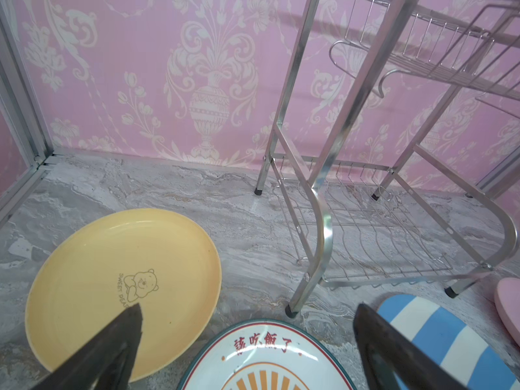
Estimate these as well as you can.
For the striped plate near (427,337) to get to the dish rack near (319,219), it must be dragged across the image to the left.
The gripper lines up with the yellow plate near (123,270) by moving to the left.
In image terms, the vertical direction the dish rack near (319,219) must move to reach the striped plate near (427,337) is down.
